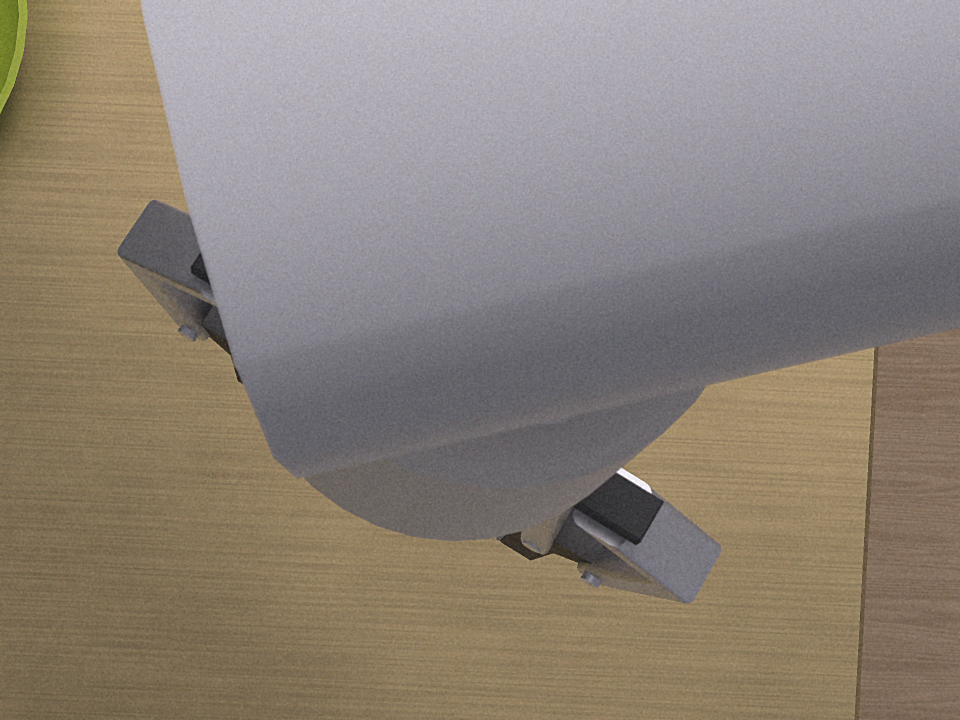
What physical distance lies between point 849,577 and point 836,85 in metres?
0.574

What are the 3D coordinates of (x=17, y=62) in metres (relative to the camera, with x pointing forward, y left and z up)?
(0.698, 0.160, 0.103)

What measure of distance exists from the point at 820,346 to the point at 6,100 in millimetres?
533

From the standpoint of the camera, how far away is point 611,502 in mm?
399

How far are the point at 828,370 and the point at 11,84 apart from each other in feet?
1.012

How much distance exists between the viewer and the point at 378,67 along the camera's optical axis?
0.602 ft

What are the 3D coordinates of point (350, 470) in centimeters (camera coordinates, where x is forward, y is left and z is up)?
(30.5, 2.0, -1.7)

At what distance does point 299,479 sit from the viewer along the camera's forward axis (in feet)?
2.421

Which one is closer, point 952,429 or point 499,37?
point 499,37

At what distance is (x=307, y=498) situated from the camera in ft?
2.422

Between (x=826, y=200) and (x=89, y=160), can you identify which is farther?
(x=89, y=160)

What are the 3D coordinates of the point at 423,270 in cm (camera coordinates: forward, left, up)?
(18.9, 0.5, 0.8)

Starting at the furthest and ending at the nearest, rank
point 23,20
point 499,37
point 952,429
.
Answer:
point 952,429, point 23,20, point 499,37

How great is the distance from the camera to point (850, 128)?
18.7cm

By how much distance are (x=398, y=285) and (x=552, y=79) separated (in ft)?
0.079

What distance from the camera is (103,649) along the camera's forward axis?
2.430 feet

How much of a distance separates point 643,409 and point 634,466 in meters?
0.455

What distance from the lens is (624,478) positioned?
400 mm

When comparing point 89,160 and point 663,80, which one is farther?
point 89,160

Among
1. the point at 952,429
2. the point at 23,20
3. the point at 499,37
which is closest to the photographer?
the point at 499,37

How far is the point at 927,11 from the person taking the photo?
18.3 cm

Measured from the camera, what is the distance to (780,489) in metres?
0.738

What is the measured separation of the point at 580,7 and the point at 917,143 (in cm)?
3.4
